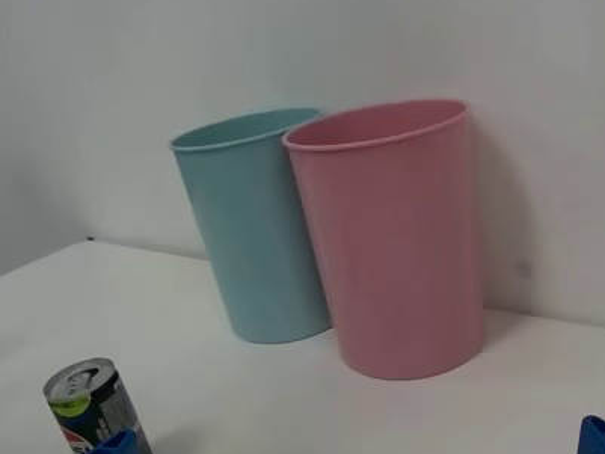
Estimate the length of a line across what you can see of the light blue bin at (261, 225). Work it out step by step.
Actual size ≈ 26.2 cm
Edge pixels: (244, 116), (256, 342)
Apparent size = √((256 − 244)² + (342 − 116)²) = 226 px
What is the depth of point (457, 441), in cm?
45.6
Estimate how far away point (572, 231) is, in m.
0.54
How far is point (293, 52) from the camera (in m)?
0.65
